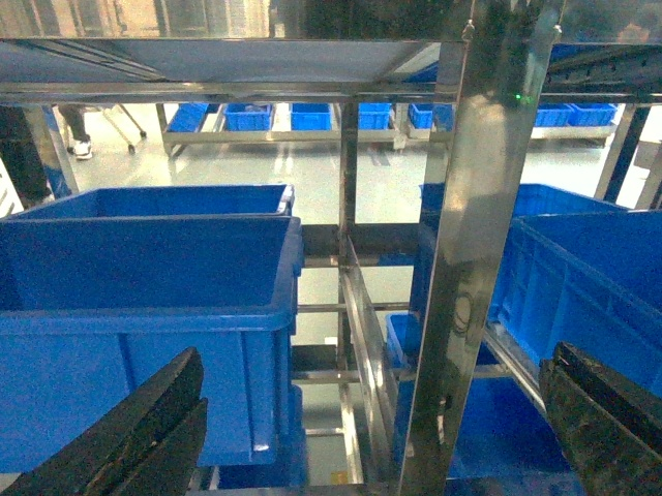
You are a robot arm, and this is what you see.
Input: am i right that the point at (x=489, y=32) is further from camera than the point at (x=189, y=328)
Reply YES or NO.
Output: NO.
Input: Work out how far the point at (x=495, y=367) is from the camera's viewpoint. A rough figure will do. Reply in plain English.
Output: I'd estimate 0.63 m.
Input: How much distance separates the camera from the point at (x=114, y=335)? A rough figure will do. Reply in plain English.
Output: 0.34 m from the camera.
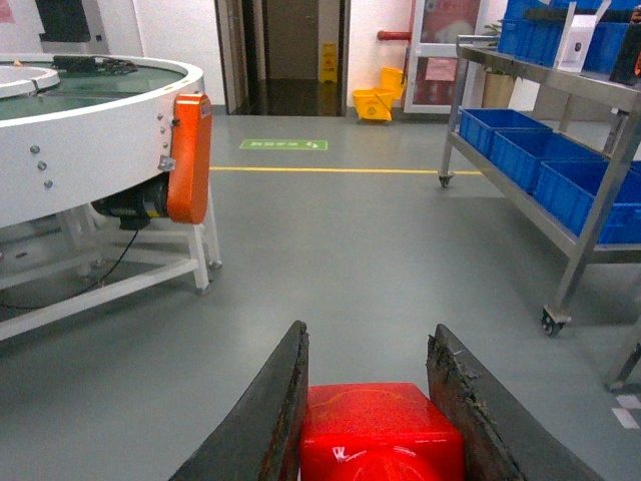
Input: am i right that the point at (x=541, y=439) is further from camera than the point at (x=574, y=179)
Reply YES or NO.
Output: NO.
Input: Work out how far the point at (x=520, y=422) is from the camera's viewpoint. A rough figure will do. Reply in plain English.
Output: I'd estimate 0.07 m.
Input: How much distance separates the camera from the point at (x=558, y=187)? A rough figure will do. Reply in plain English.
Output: 1.57 m from the camera.
